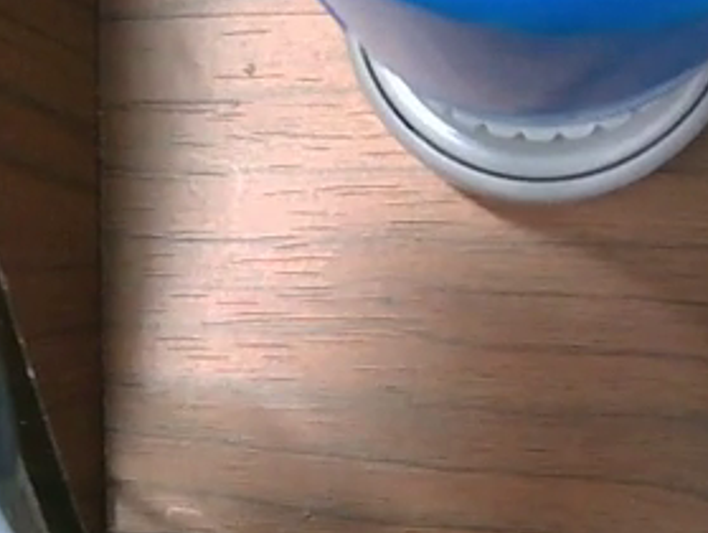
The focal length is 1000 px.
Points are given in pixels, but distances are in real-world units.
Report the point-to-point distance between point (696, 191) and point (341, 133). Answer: 34 millimeters
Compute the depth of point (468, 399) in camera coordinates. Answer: 97 millimeters
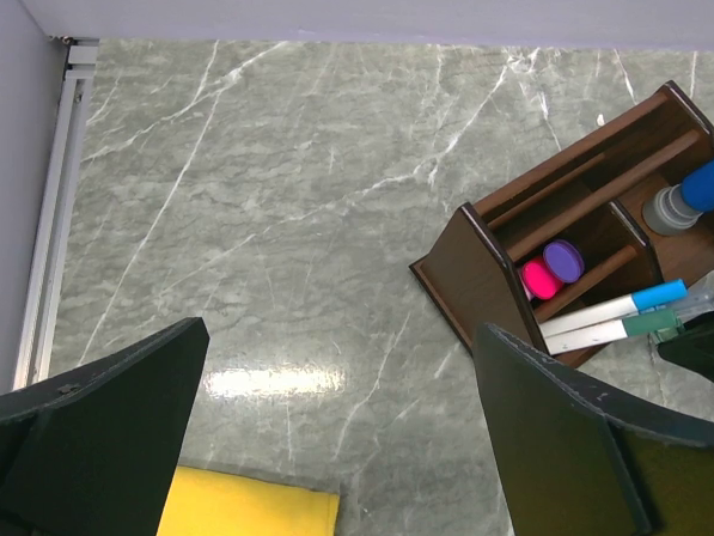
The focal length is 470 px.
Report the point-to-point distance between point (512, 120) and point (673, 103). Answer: 163 millimeters
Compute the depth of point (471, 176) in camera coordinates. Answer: 443 millimeters
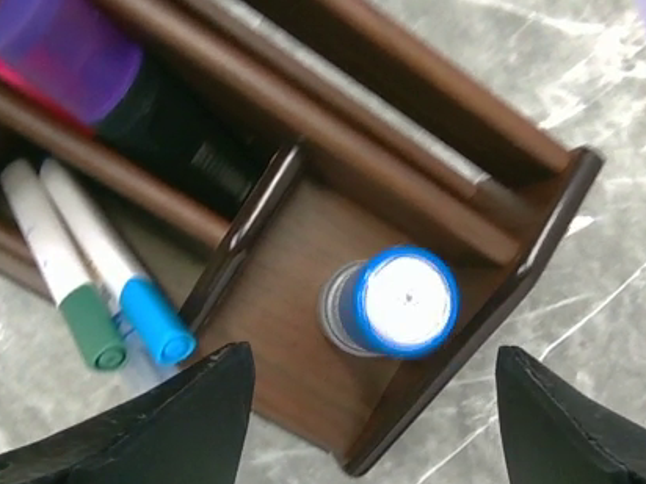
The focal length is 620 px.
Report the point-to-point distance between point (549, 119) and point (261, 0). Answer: 194 millimeters
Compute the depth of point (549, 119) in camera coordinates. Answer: 330 millimeters
